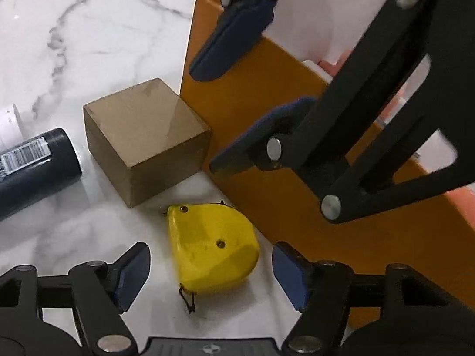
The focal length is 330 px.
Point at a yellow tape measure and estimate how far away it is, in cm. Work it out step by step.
Pixel: (211, 246)
Opposite edges: (205, 203), (224, 291)
Apparent span = √((224 − 205)² + (291 − 203)²) = 90 px
True span ≈ 5.2 cm
Distance from the camera = focal length × true span / apparent span = 330 × 5.2 / 90 = 19.1 cm
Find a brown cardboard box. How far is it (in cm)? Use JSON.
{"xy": [146, 139], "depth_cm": 18.3}
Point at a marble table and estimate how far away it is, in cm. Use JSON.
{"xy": [35, 33], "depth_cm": 30.6}
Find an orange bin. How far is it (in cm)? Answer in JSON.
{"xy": [361, 229], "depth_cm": 14.4}
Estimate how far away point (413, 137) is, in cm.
6.3
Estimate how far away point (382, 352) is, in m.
0.05
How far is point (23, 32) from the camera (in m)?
0.30
